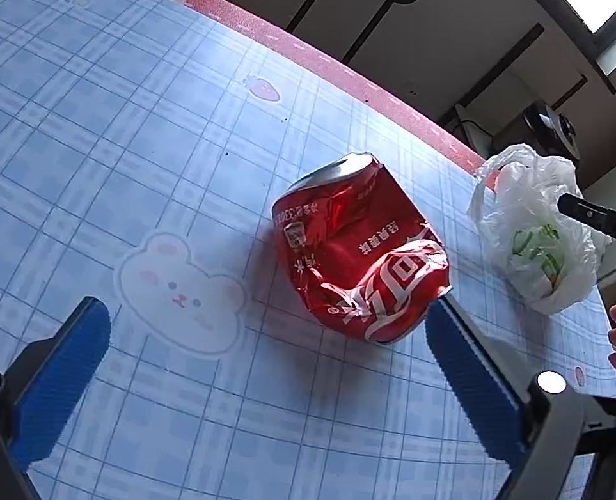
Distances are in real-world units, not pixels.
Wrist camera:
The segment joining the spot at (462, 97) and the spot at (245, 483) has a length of 1417mm.
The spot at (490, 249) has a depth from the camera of 322mm.
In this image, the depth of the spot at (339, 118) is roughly 306mm.
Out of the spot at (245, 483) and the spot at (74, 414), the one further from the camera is the spot at (245, 483).
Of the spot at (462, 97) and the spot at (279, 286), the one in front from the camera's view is the spot at (279, 286).
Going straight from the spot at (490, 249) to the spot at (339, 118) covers 174mm.
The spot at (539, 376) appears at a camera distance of 73mm.
